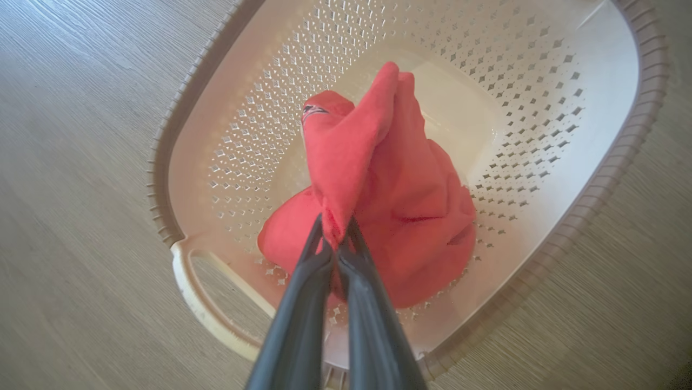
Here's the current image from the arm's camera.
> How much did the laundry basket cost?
The photo can't tell us that.
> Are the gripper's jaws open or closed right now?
The gripper is closed, with its tips pinched on the red fabric.
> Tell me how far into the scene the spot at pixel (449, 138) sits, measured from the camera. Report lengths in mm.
295 millimeters
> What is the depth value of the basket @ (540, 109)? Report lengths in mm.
213 millimeters
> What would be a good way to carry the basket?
Lift it by its handles.
